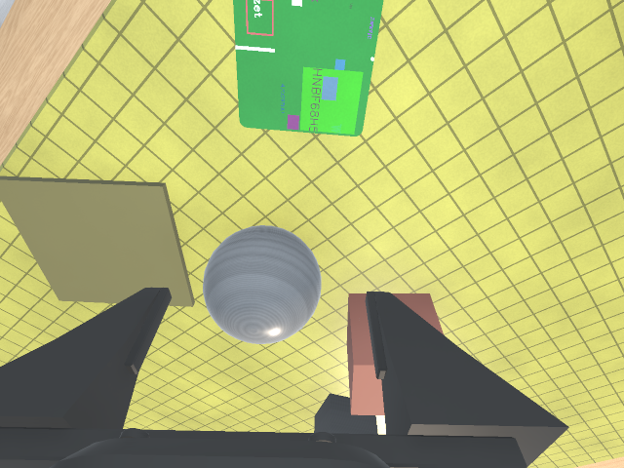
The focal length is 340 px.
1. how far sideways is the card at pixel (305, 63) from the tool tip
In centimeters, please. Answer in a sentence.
The sideways correction needed to align the end effector with the card at pixel (305, 63) is 1.1 cm to the right.
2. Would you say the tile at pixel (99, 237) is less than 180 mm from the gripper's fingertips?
yes
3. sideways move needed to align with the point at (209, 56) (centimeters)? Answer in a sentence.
With respect to the gripper tips, the lateral displacement of the point at (209, 56) is 2.7 cm to the left.
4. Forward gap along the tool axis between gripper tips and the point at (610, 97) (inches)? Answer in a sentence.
The point at (610, 97) lies ahead of the gripper tips, along the gripper axis, by 2.6 in.
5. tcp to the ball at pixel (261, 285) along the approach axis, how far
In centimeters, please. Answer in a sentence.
In the pointing direction, the distance still to close between the jaws and the ball at pixel (261, 285) is 1.9 cm.
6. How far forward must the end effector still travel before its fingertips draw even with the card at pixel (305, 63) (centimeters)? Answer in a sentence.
Looking down the gripper's axis, the fingertips are behind the card at pixel (305, 63) by 6.9 cm.
